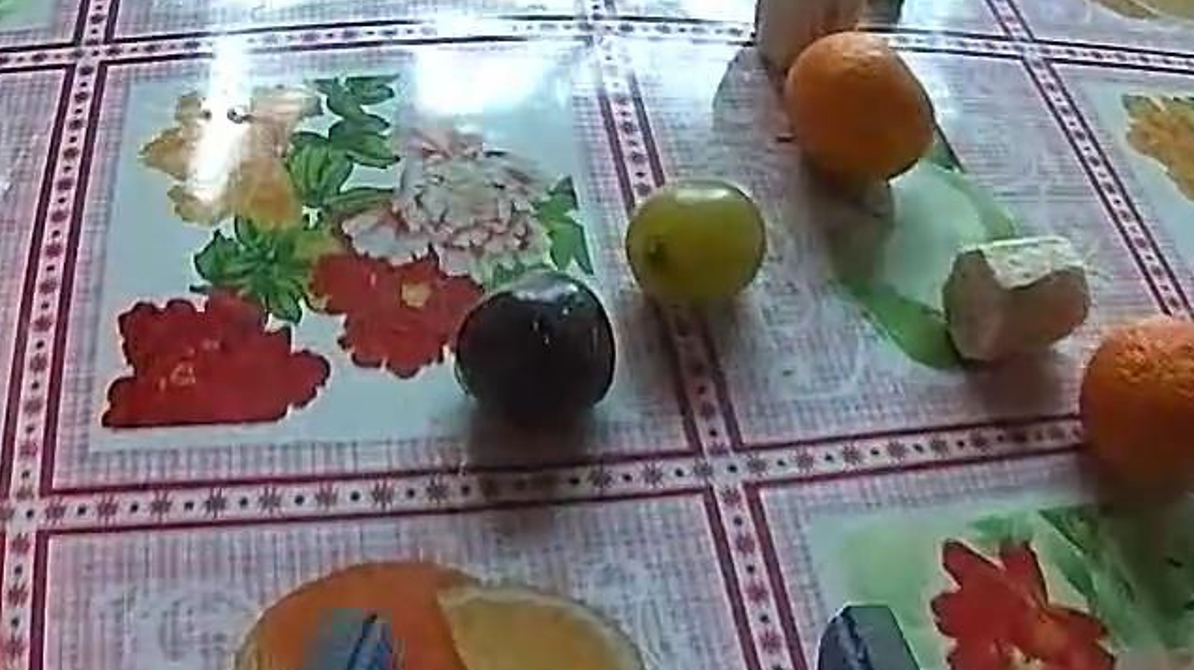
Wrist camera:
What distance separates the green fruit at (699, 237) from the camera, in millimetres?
213 mm
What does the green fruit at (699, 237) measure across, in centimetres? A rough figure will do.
3 cm
